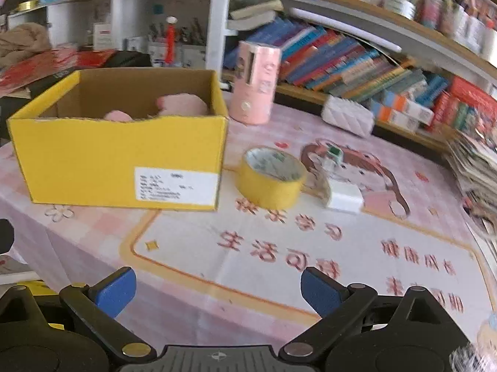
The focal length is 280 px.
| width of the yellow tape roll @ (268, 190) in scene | 8 centimetres |
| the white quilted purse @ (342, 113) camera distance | 55 centimetres |
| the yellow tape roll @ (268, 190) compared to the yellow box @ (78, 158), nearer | the yellow box |
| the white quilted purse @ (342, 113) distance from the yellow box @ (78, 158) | 54 centimetres |
